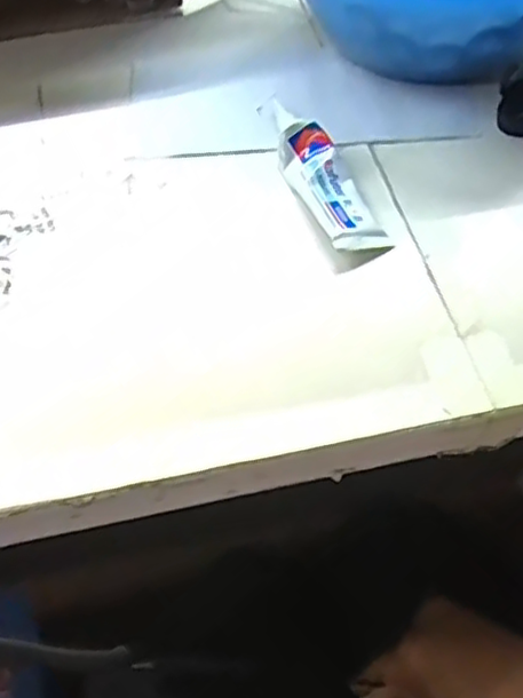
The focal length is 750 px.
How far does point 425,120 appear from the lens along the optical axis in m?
0.506

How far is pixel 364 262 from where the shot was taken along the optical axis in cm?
43.3

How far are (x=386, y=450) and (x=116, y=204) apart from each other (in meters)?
0.232

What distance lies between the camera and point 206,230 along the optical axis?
0.461m

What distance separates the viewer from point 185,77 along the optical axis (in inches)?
21.89

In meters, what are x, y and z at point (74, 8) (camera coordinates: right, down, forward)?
(-0.153, -0.279, 0.614)

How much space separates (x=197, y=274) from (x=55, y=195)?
11.4 cm

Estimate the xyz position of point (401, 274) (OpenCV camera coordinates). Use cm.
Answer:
(7.8, -4.2, 42.2)

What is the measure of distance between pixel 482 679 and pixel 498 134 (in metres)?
0.339

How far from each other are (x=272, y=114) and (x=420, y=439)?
0.822 ft

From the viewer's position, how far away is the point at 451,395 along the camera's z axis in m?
0.375

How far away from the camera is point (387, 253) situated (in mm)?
433

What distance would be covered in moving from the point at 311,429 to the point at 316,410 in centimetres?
1.3

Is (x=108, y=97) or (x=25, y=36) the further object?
(x=25, y=36)

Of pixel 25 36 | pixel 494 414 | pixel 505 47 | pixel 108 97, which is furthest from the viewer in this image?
pixel 25 36

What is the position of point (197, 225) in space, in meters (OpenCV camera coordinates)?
(-0.039, -0.076, 0.463)

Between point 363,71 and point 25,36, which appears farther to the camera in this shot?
point 25,36

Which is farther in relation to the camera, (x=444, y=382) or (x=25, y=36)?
(x=25, y=36)

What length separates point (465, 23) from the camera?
45.6 centimetres

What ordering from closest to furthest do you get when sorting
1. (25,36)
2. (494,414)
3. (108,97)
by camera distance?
(494,414), (108,97), (25,36)

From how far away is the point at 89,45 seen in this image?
58.8cm

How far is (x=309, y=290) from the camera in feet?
1.422

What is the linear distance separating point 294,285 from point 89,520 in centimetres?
17.4
